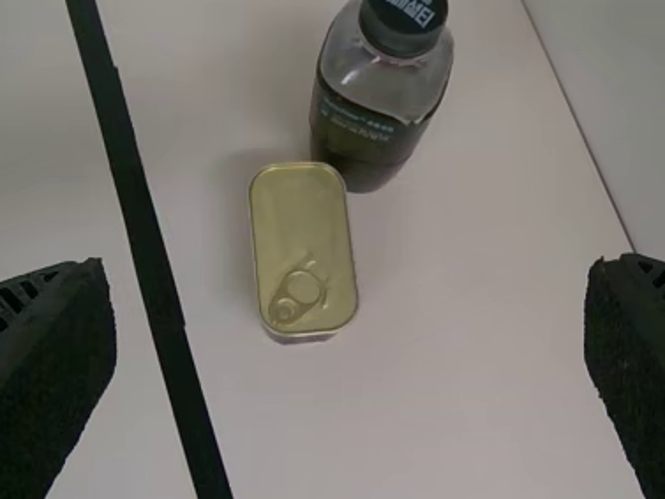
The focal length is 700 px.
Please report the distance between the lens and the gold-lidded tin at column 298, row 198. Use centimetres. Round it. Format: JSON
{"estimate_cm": 40}
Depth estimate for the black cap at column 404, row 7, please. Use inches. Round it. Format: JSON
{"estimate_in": 12}
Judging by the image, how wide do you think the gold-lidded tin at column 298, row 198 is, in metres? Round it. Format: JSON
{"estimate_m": 0.05}
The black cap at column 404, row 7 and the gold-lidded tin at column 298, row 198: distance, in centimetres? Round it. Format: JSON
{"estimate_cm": 13}
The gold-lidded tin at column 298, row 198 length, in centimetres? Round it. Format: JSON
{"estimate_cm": 10}
